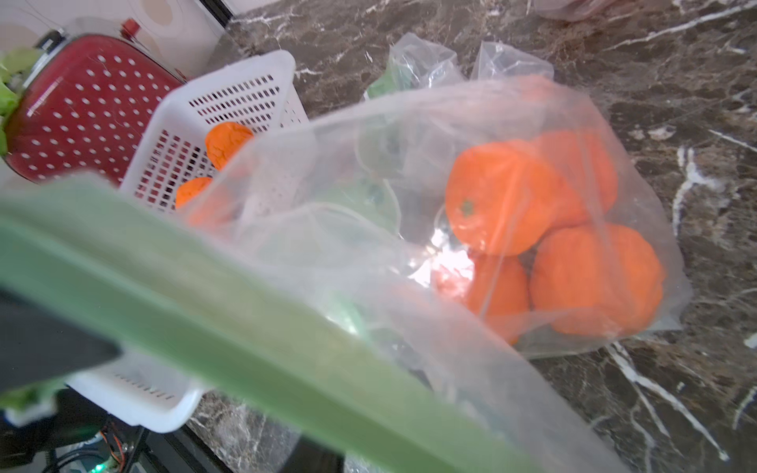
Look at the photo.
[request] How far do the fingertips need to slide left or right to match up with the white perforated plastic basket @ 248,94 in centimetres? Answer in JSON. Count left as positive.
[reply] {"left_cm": 17.0}
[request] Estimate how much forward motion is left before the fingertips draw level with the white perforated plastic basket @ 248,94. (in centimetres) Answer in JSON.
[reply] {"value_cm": 31.8}
